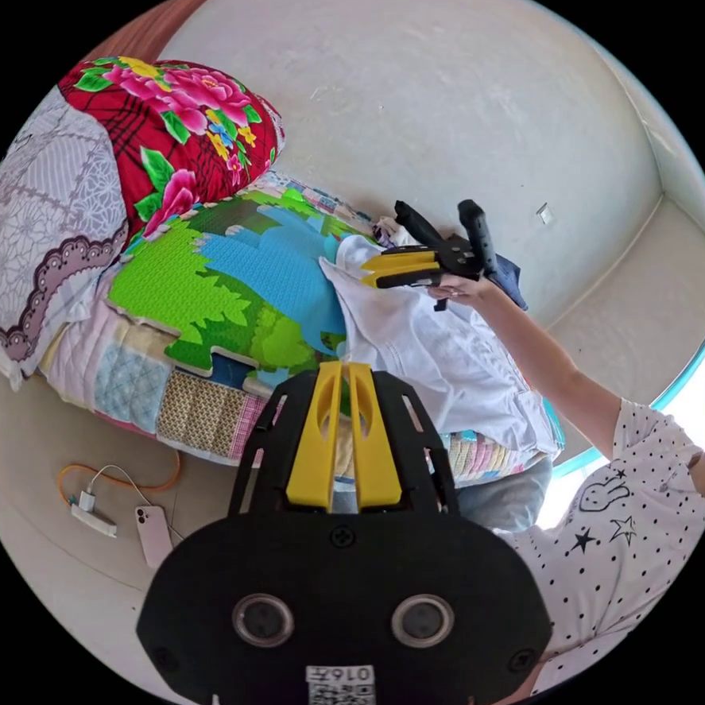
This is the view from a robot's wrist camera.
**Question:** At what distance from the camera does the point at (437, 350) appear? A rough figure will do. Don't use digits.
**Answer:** Forty-six centimetres

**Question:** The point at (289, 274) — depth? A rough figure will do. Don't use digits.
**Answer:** Thirty-four centimetres

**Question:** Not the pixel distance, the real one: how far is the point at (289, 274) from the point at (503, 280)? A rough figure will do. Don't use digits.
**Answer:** One hundred one centimetres

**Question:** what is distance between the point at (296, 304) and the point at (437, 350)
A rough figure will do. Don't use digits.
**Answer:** Thirty-one centimetres

